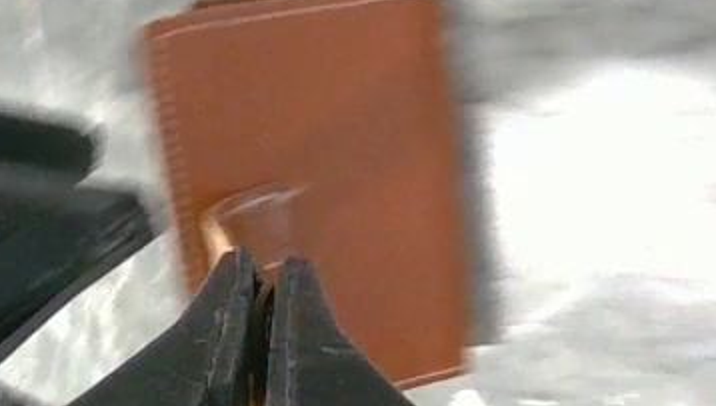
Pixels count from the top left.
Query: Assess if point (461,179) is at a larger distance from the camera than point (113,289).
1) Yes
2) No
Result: 2) No
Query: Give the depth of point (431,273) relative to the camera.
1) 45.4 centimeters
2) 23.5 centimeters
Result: 2) 23.5 centimeters
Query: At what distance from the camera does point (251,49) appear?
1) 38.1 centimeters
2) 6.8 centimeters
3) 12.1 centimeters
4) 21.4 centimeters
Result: 4) 21.4 centimeters
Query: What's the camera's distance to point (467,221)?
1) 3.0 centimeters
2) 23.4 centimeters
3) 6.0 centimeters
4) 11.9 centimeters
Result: 2) 23.4 centimeters
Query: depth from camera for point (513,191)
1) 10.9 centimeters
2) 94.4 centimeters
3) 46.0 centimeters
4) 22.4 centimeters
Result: 4) 22.4 centimeters
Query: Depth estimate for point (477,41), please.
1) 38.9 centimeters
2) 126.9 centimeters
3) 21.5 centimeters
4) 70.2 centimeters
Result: 3) 21.5 centimeters
